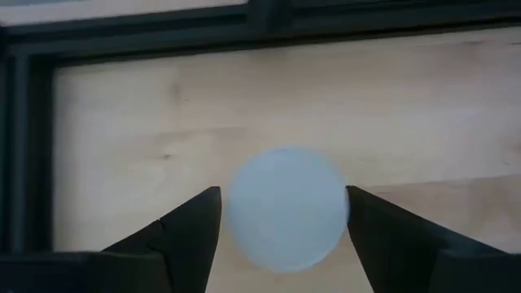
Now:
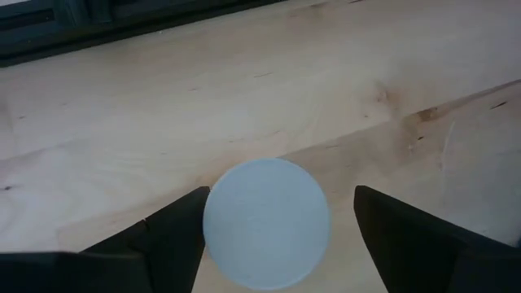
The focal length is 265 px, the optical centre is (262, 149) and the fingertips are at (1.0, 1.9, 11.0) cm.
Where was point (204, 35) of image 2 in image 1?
[356, 54]
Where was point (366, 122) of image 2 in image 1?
[505, 169]
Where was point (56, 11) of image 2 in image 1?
[248, 17]
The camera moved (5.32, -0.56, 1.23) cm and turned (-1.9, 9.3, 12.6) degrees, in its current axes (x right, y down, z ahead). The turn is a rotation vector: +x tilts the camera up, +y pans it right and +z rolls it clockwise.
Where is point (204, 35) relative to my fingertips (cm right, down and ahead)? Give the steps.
Same point in image 1: (356, 54)
Lens distortion: small
Without the rotation = (356, 54) rotated by (1.9, -9.3, -12.6) degrees = (288, 34)
Shift in x = 288 - 204 = 84 px
Pixels from centre = 288 - 262 = 26 px
Depth = (focal length * move right - pixels from centre * move ahead) / shift = (265 * 5.32 - 26 * 1.23) / 84 = (1409.8 - 31.98) / 84 = 1377.82 / 84 = 16.4 cm
Right of the camera = (x - centre x) * depth / focal length = (204 - 262) * 16.4 / 265 = -3.6 cm
Down from the camera = (y - centre y) * depth / focal length = (35 - 149) * 16.4 / 265 = -7.1 cm
From the fingertips = (right, down, depth) - fingertips = (-3.6, -7.1, 16.4) - (1.0, 1.9, 11.0) = (-4.6, -9.0, 5.4) cm
Would the fingertips close on that exact spot? no
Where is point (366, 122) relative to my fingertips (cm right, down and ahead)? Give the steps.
Same point in image 1: (505, 169)
Lens distortion: small
Without the rotation = (505, 169) rotated by (1.9, -9.3, -12.6) degrees = (434, 116)
Shift in x = 434 - 366 = 68 px
Pixels from centre = 434 - 262 = 172 px
Depth = (focal length * move right - pixels from centre * move ahead) / shift = (265 * 5.32 - 172 * 1.23) / 68 = (1409.8 - 211.56) / 68 = 1198.24 / 68 = 17.6 cm
Right of the camera = (x - centre x) * depth / focal length = (366 - 262) * 17.6 / 265 = 6.9 cm
Down from the camera = (y - centre y) * depth / focal length = (122 - 149) * 17.6 / 265 = -1.8 cm
From the fingertips = (right, down, depth) - fingertips = (6.9, -1.8, 17.6) - (1.0, 1.9, 11.0) = (5.9, -3.7, 6.6) cm
Would the fingertips close on that exact spot? no
